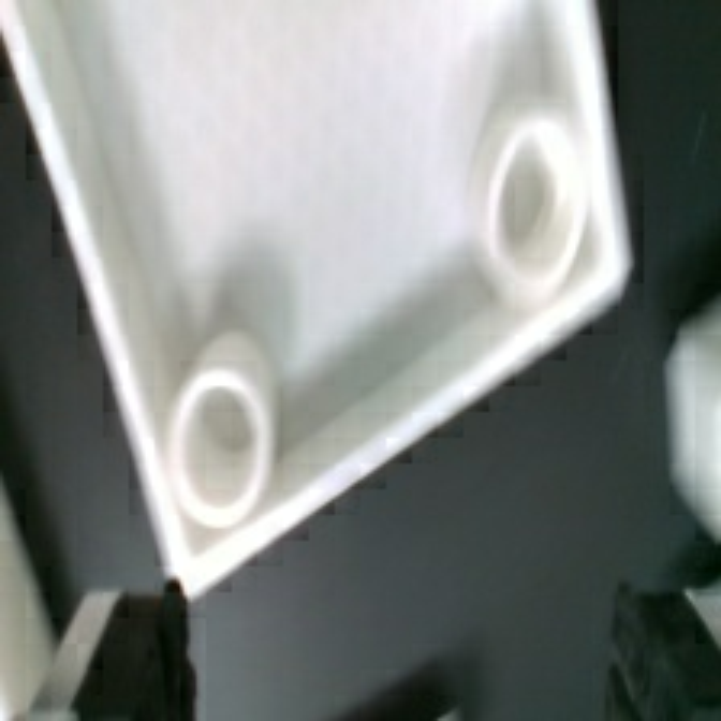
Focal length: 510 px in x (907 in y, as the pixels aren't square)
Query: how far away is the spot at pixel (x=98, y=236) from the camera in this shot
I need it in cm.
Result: 17.6
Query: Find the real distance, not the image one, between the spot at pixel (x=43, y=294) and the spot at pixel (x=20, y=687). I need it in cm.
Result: 9.0
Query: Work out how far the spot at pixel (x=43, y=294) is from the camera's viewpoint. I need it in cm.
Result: 18.7
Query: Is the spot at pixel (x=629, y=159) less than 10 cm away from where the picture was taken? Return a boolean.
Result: False
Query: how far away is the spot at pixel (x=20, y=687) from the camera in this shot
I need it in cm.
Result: 20.1
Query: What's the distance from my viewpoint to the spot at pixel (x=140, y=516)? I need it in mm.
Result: 201
